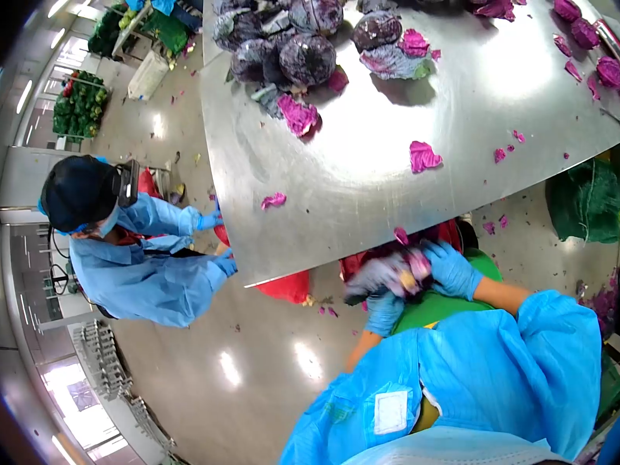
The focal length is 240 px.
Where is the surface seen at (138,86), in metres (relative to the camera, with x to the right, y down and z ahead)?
(-2.089, -1.689, 1.858)

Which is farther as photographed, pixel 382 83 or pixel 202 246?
pixel 202 246

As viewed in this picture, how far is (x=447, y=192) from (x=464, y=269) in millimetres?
164

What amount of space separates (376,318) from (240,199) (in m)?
0.420

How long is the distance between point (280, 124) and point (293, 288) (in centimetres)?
91.1

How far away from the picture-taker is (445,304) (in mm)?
430

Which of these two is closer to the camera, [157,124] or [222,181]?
[222,181]

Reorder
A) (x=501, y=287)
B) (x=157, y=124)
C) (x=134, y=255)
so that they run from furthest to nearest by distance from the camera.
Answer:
(x=157, y=124), (x=134, y=255), (x=501, y=287)

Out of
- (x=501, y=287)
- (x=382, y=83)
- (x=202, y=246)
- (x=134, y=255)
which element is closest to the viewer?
(x=501, y=287)

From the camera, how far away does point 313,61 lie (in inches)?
14.75

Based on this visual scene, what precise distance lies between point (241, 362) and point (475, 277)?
1.876 metres

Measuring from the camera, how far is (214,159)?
605 mm

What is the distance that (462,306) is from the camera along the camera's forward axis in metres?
0.394

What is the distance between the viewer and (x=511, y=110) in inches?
12.04

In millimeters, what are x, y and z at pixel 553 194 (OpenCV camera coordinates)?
(1340, -208, 780)

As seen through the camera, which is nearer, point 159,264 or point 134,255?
point 134,255

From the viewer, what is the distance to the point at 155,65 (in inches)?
71.34

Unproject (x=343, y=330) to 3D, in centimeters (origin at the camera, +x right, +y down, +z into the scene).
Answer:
(19.2, 58.4, 132.8)

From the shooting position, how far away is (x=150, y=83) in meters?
1.893

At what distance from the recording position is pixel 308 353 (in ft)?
4.744

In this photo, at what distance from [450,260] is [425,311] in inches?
4.82

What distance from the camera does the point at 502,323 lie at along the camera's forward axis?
0.706ft

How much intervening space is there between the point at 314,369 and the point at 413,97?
160.9 cm
